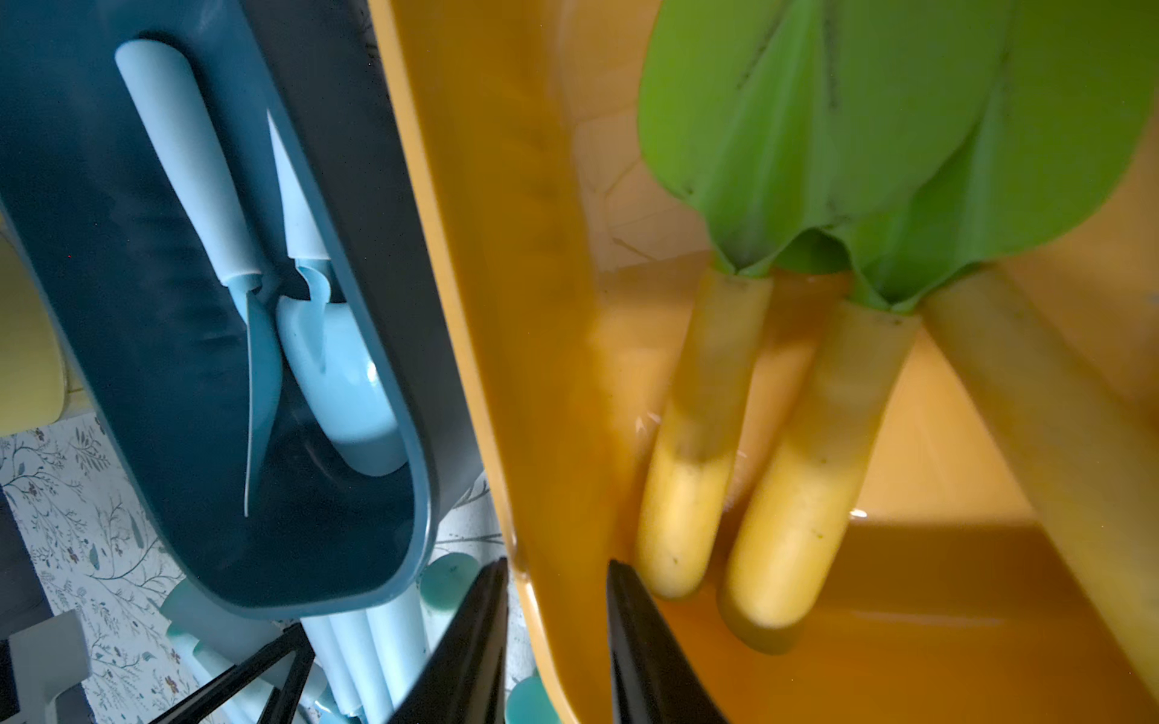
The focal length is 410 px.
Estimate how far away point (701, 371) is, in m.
0.105
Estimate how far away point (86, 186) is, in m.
0.178
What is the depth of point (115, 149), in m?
0.189
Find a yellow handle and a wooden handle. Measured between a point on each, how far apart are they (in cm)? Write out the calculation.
Yellow handle: pixel (794, 521), depth ≈ 10.7 cm
Wooden handle: pixel (694, 456), depth ≈ 11.2 cm
Difference across the image ≈ 2.9 cm
Depth difference = 11.2 − 10.7 = 0.5 cm
Distance = √(difference across the image² + depth difference²) = √(2.9² + 0.5²) = 2.9 cm
